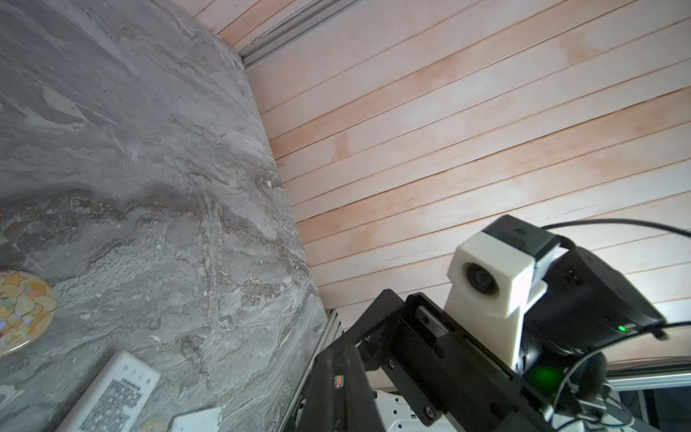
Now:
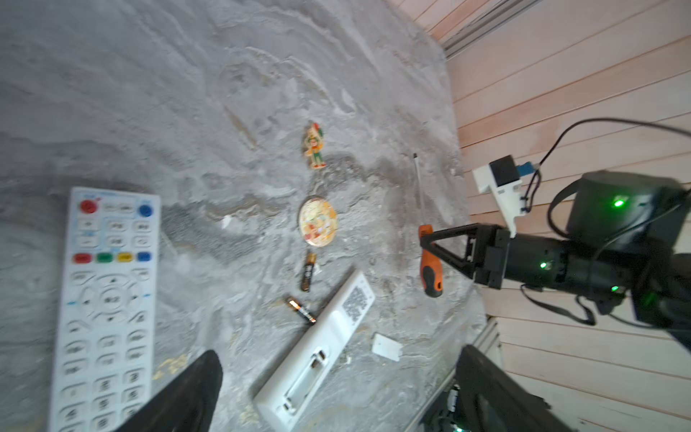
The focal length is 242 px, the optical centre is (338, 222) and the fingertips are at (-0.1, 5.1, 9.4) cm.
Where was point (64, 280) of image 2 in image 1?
out of view
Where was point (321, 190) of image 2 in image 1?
[6, 254]
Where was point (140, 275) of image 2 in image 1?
out of view
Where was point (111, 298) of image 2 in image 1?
out of view
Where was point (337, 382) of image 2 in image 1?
out of view
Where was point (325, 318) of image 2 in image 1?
out of view
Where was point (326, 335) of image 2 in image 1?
out of view
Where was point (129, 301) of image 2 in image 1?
out of view
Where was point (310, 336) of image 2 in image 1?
out of view
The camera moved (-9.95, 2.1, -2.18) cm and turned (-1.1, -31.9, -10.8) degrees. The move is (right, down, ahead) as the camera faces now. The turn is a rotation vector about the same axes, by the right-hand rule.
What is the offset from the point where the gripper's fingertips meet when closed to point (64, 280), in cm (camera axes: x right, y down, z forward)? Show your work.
In image 1: out of view, so can't triangulate
Depth by eye: about 15.2 cm
Right of the camera: about -17.2 cm
Down from the camera: about 3.4 cm
From the fingertips = (right, down, depth) - fingertips = (-17.2, 3.4, 15.2) - (-0.1, 5.1, 9.4) = (-17.1, -1.7, 5.8) cm
Between the fingers? no
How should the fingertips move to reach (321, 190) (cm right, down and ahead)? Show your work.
In image 1: (6, 254)
Lens distortion: small
Without the rotation = (6, 254) rotated by (1.1, 31.9, 10.8) degrees = (240, 208)
Shift in x = 240 - 321 = -81 px
Pixels from centre = 240 - 338 = -98 px
Depth = (focal length * move right - pixels from centre * move ahead) / shift = (242 * (-9.95) - (-98) * (-2.18)) / (-81) = (-2407.9 - 213.64) / (-81) = -2621.54 / (-81) = 32.4 cm
Right of the camera: about -2.2 cm
Down from the camera: about -4.0 cm
From the fingertips = (right, down, depth) - fingertips = (-2.2, -4.0, 32.4) - (-0.1, 5.1, 9.4) = (-2.1, -9.1, 23.0) cm
Between the fingers? no
